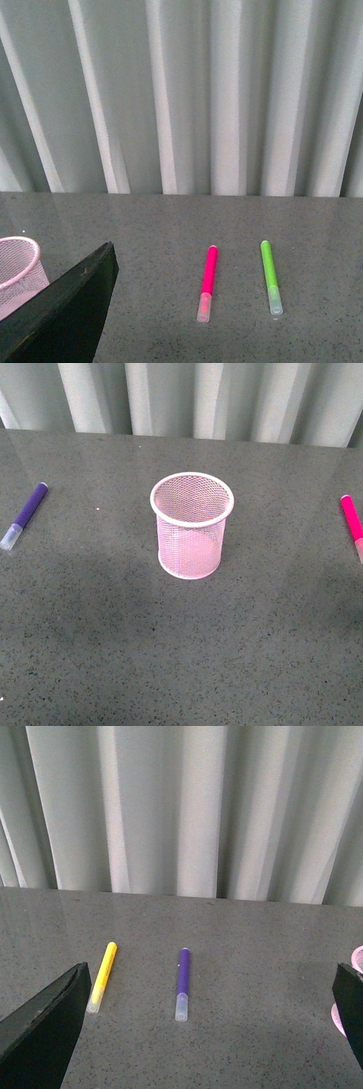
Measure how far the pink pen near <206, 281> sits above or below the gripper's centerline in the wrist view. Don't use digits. Twenty-six centimetres down.
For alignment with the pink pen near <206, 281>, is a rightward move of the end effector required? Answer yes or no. No.
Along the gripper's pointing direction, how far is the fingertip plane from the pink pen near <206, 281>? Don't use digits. Twenty-two centimetres.
